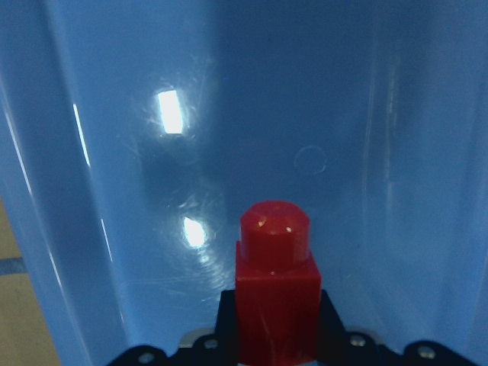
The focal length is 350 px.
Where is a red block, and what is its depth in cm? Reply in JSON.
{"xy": [277, 272], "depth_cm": 12.7}
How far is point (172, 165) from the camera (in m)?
0.171
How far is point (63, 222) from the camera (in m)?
0.157
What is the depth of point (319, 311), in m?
0.130
